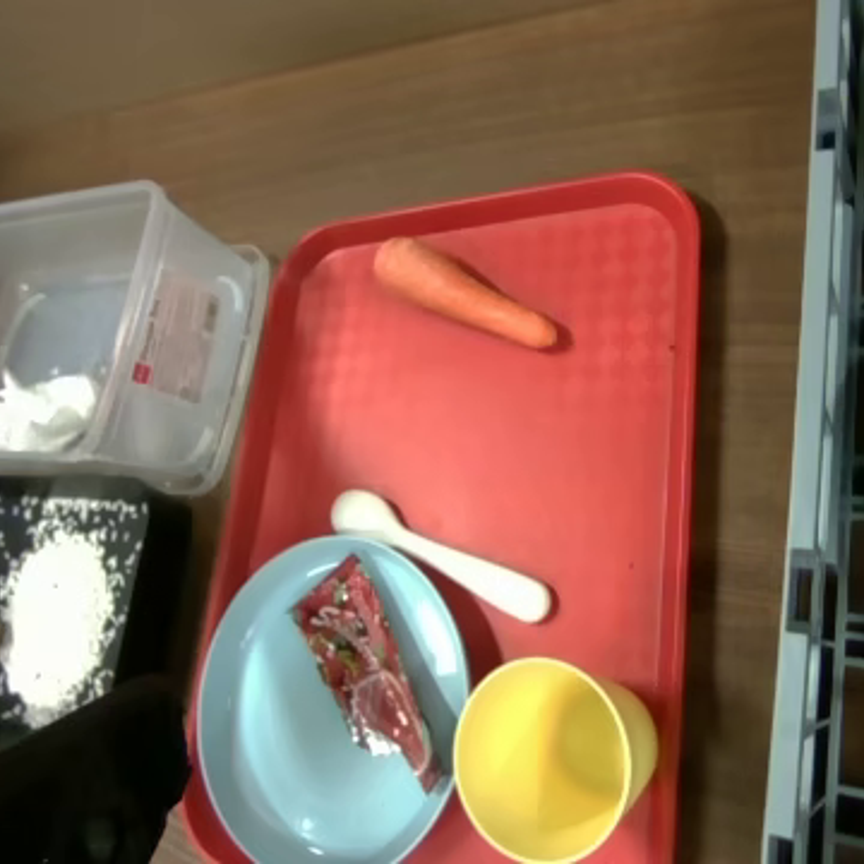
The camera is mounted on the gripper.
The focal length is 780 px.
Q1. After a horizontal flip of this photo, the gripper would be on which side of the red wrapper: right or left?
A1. Left

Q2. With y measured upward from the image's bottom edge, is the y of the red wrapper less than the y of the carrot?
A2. Yes

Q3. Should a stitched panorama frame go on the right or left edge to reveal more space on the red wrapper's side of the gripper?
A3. Left

